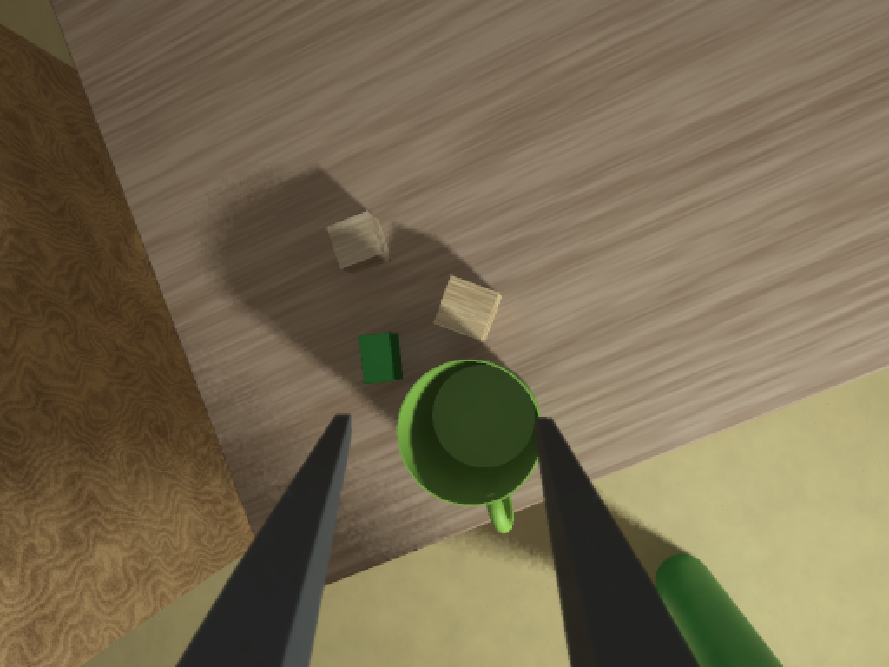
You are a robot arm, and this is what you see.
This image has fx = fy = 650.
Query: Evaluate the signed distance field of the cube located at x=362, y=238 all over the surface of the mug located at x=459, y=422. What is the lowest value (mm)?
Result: about 96 millimeters
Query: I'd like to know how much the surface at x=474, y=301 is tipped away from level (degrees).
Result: about 0°
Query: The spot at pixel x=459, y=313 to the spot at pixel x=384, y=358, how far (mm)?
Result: about 64 millimeters
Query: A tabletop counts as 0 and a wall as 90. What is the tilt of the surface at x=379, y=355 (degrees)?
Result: about 0°
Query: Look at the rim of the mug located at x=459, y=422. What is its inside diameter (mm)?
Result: about 84 millimeters
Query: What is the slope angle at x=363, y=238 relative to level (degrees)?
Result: about 0°
